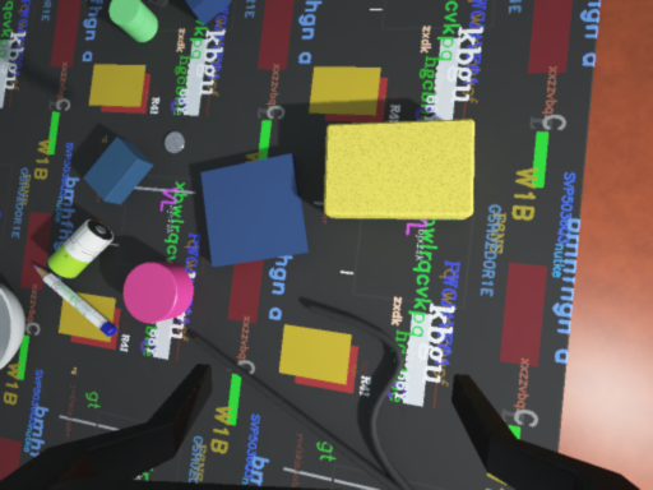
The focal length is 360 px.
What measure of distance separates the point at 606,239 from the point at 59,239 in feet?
3.802

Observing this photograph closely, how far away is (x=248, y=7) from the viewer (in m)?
0.320

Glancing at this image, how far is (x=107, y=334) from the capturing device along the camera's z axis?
1.050 ft

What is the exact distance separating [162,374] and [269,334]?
0.105 metres

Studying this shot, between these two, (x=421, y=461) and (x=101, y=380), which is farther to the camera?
(x=101, y=380)

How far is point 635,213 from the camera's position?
941 millimetres

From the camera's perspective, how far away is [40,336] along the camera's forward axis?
13.55 inches

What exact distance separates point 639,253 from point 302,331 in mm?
1045

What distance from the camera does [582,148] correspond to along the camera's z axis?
265mm

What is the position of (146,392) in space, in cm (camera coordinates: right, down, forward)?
(-15.9, 13.0, 32.0)

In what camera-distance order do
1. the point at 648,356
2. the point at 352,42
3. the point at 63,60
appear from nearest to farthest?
the point at 352,42
the point at 63,60
the point at 648,356

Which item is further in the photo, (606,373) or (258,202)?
(606,373)

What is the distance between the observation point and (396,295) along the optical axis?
0.284 meters

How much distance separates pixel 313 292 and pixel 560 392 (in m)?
0.194

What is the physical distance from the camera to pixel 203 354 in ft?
1.024

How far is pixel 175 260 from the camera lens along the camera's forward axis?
32.1cm

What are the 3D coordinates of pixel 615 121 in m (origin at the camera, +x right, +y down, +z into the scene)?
(0.765, -0.326, 0.961)
